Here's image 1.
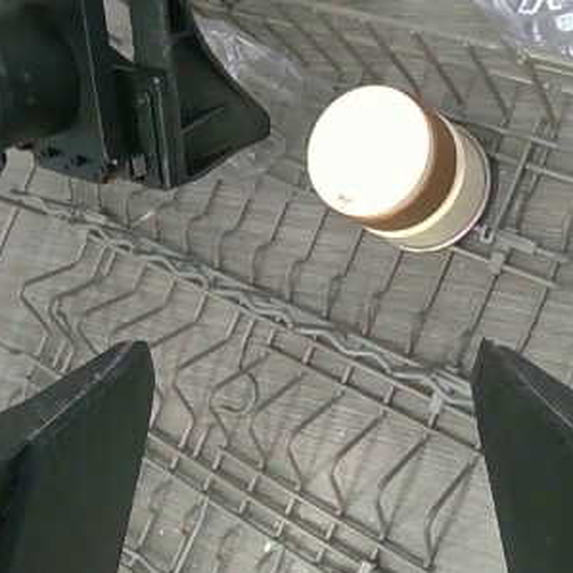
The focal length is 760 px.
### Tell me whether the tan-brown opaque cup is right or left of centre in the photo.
Right.

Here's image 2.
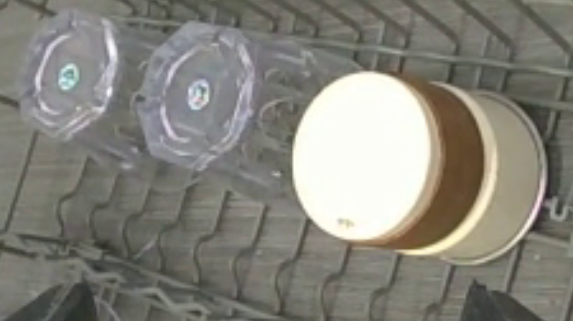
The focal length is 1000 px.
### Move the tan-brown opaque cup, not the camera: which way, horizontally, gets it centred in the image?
Left.

